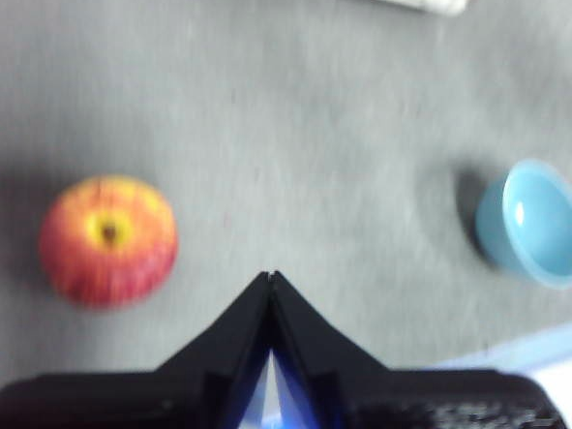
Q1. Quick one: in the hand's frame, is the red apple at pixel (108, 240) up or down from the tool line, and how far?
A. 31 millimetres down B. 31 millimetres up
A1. A. 31 millimetres down

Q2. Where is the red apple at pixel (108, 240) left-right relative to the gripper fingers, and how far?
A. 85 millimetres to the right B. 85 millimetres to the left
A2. B. 85 millimetres to the left

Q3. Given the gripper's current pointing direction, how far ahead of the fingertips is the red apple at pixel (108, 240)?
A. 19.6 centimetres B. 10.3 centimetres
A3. B. 10.3 centimetres

